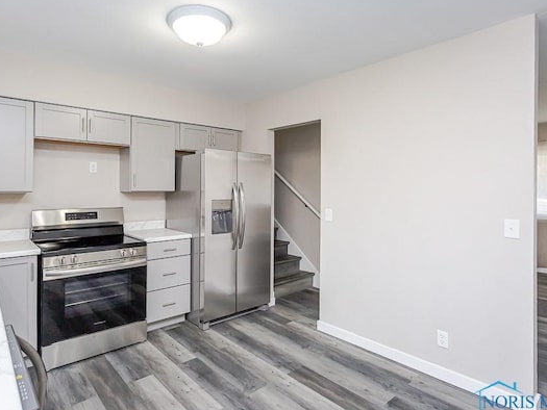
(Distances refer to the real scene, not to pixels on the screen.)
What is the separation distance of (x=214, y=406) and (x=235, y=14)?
2.46 meters

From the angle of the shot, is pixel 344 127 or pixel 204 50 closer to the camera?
pixel 204 50

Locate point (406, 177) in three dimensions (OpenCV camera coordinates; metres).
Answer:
(1.04, -0.22, 2.80)

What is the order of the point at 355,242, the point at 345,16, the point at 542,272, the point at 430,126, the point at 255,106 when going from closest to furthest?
the point at 345,16 < the point at 430,126 < the point at 355,242 < the point at 255,106 < the point at 542,272

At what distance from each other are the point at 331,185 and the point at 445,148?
105 cm

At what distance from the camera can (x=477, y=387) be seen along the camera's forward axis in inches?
94.7

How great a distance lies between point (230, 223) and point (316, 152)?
1.95 meters

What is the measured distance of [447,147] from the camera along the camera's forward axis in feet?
8.42

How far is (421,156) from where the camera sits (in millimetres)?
2709

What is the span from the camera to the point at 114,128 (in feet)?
10.6

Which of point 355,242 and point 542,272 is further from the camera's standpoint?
point 542,272

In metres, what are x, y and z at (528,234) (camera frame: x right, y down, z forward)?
(1.56, 0.18, 2.22)

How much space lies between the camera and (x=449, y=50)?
256cm

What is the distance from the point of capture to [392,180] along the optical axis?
9.46 ft

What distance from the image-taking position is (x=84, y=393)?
225 centimetres

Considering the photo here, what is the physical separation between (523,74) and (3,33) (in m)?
3.45

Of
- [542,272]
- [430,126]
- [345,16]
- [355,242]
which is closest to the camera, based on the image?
[345,16]

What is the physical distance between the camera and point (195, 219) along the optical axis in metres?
3.45

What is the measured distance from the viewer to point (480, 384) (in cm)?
240

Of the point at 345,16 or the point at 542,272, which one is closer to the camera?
the point at 345,16

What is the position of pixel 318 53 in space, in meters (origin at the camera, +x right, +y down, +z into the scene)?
(0.35, -1.20, 2.79)

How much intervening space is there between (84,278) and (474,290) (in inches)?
113

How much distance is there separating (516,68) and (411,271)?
153 cm
